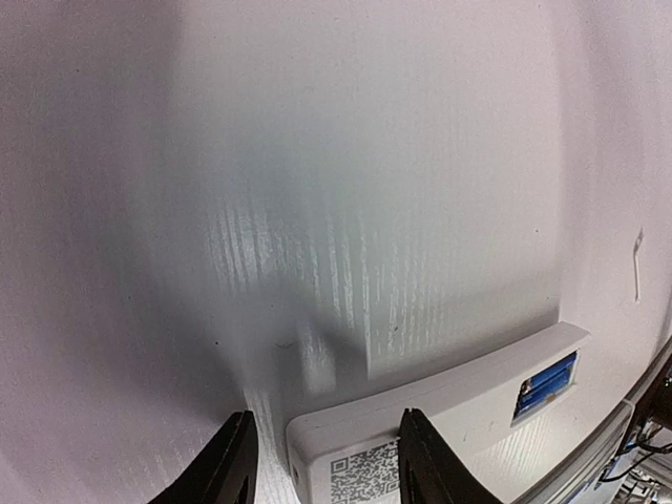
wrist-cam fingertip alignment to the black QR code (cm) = 1 to the right; 2 down
